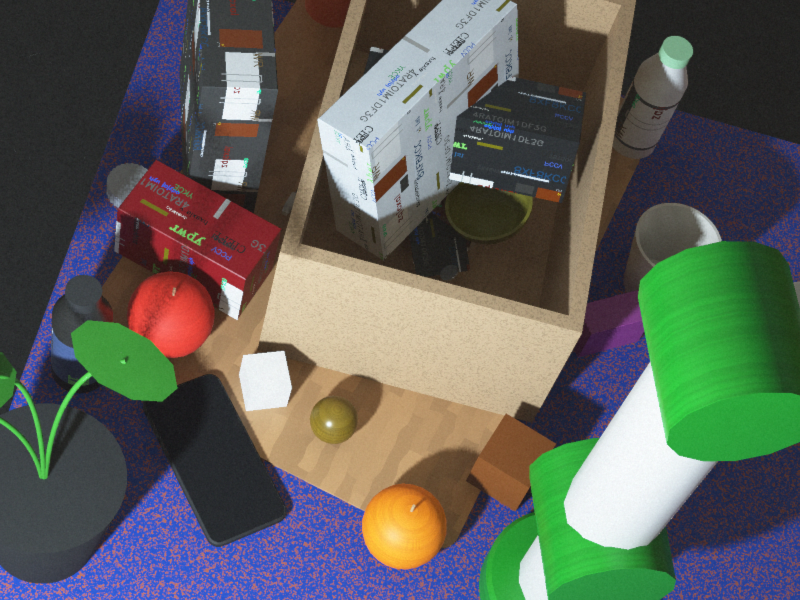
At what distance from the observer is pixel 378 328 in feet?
4.888

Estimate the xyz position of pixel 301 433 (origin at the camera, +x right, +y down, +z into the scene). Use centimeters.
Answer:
(-8.8, 11.9, 152.8)

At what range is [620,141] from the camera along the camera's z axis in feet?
5.711

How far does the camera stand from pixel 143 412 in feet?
4.965

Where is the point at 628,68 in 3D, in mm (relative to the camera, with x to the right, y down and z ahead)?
(352, -356, 2644)

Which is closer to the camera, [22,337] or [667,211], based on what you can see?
[667,211]

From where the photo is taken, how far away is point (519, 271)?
65.14 inches

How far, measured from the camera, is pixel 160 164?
1.557 m

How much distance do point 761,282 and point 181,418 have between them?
23.64 inches

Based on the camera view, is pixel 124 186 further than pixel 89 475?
Yes

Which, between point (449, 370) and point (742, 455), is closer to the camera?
point (742, 455)

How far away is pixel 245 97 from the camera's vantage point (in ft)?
4.810

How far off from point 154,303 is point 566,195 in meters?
0.420

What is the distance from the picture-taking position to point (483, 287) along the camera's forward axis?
1638mm

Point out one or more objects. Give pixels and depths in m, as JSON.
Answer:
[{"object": "phone", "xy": [215, 461], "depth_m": 1.491}, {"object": "ball", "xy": [333, 419], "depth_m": 1.496}]

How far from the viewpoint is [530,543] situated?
1.479 metres

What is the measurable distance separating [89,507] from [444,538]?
1.007 feet

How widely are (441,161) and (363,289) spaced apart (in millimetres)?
162
